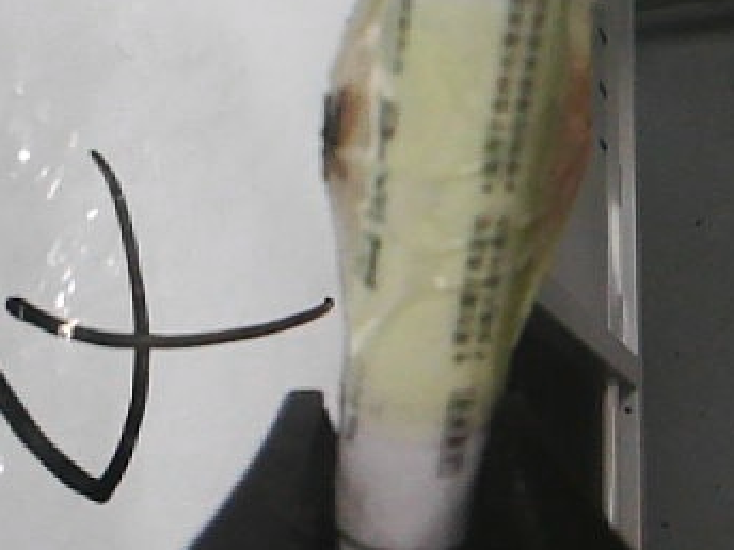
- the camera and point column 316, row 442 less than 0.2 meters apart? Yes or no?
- yes
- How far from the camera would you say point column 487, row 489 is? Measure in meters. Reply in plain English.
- The distance between the lens and point column 487, row 489 is 0.097 meters.
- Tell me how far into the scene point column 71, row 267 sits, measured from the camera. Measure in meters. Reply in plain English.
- Relative to the camera, point column 71, row 267 sits at a depth of 0.238 meters.
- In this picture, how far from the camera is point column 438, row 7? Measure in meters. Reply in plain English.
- The distance between the lens and point column 438, row 7 is 0.086 meters.
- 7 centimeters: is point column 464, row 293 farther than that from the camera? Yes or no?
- yes
